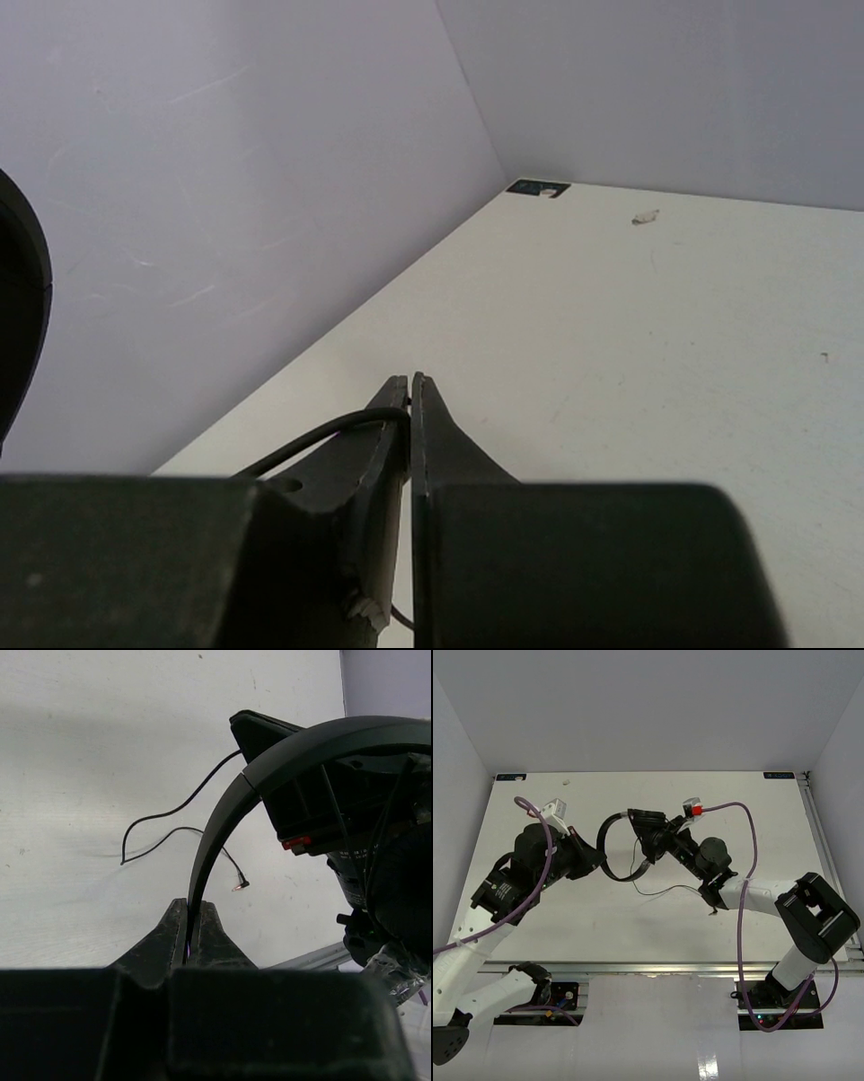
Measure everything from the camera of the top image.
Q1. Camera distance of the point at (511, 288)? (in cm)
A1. 60.4 centimetres

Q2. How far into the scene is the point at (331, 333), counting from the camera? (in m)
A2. 0.713 metres

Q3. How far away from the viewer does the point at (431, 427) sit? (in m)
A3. 0.104 metres

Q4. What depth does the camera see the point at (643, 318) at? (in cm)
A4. 47.9 centimetres

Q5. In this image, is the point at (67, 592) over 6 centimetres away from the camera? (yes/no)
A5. no

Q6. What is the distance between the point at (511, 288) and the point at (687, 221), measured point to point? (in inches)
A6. 7.7 inches

